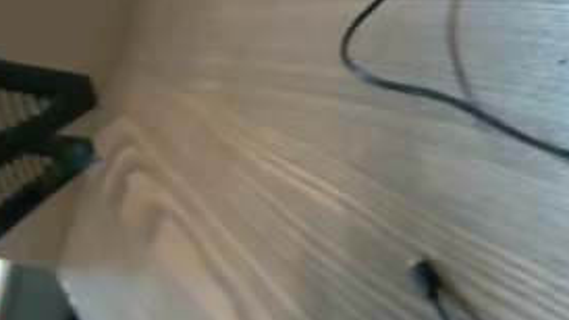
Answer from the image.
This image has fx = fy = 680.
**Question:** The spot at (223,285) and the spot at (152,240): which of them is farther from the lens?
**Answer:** the spot at (152,240)

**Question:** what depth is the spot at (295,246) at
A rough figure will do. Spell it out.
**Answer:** seventeen inches

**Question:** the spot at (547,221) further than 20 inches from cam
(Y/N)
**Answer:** N

